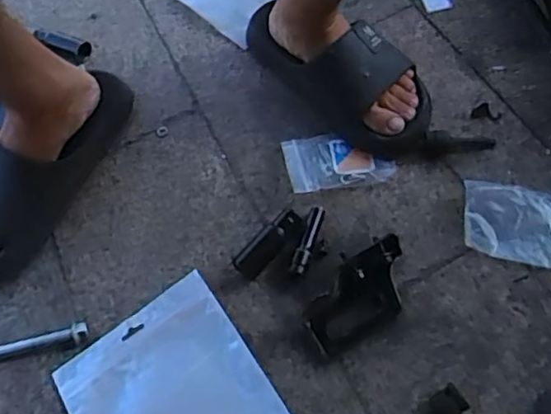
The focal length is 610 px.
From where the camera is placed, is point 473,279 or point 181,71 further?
point 181,71

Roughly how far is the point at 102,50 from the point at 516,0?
1.739 feet

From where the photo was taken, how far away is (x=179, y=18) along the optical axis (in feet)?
2.58

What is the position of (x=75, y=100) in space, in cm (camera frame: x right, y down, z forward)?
(-21.2, -11.7, 65.2)

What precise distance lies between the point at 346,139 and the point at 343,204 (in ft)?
0.26

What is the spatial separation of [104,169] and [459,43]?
0.44 metres

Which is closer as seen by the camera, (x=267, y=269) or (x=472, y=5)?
(x=267, y=269)

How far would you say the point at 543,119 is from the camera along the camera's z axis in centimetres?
65.4

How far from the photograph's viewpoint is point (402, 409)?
1.810 ft

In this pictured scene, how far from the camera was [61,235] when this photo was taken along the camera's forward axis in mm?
671

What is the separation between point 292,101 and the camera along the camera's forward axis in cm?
70.4

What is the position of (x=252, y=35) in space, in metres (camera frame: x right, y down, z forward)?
(-0.028, -0.216, 0.736)

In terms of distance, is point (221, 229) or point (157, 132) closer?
point (221, 229)

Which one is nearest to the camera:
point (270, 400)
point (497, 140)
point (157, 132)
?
point (270, 400)

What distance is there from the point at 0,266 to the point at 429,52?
20.56 inches

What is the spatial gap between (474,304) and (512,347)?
4.8 cm

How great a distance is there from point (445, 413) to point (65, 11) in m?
0.68

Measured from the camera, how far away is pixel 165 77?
0.75m

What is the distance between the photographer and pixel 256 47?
2.410 ft

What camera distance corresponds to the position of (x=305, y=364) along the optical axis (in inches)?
22.71

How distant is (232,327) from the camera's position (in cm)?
60.1

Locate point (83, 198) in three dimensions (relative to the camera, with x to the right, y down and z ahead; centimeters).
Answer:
(-20.8, -1.5, 68.9)

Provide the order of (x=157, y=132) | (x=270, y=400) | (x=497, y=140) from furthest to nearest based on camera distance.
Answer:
(x=157, y=132), (x=497, y=140), (x=270, y=400)
